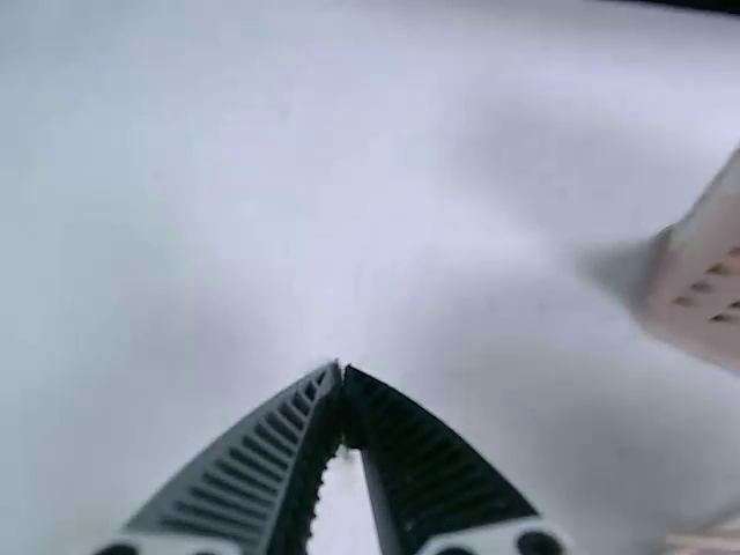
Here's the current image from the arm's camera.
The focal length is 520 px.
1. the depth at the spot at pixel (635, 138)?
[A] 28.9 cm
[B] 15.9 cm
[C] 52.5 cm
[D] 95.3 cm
[A]
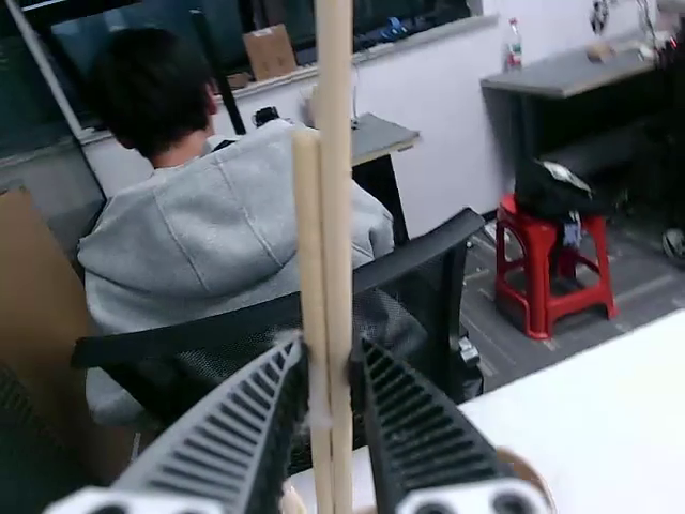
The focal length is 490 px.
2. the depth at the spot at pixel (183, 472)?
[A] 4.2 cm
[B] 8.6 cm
[B]
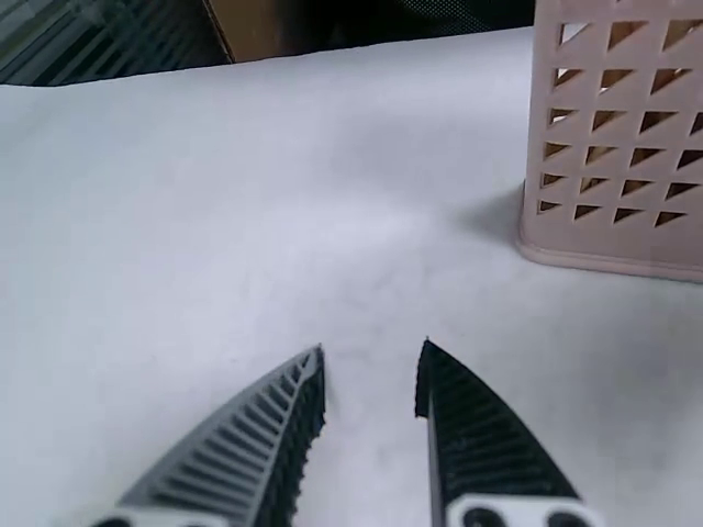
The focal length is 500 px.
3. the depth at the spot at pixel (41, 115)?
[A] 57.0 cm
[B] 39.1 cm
[B]
